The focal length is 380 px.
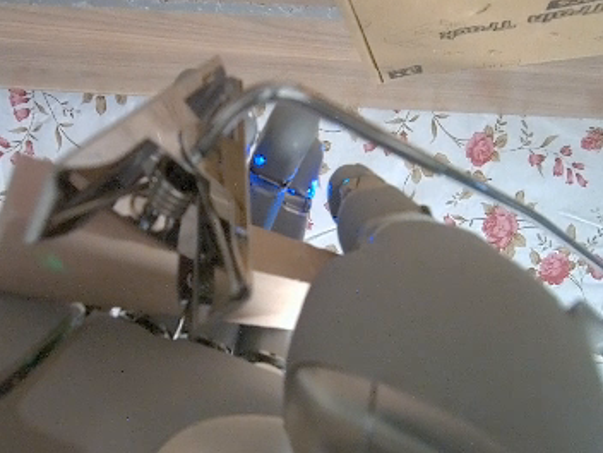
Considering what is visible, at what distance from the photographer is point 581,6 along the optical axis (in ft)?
0.712

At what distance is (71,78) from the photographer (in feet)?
1.523

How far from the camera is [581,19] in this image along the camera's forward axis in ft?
0.752

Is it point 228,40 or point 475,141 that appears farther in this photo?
point 475,141

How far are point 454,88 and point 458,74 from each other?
5.3cm

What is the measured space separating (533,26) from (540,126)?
54.0cm

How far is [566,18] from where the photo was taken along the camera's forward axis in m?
0.226

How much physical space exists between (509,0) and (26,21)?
1.224 feet

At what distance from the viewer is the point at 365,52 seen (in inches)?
10.00

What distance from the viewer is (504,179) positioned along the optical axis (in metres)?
0.694

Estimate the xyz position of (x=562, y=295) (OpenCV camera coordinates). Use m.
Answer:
(0.405, 0.108, 0.714)

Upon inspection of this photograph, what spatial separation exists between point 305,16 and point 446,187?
0.407 meters

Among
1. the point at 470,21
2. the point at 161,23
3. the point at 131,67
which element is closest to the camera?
the point at 470,21

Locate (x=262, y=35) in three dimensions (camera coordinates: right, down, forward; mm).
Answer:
(-41, -168, 377)

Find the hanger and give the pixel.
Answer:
(127, 213)

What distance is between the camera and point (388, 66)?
280 mm

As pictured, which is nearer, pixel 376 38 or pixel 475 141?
pixel 376 38

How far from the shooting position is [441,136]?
0.671 m
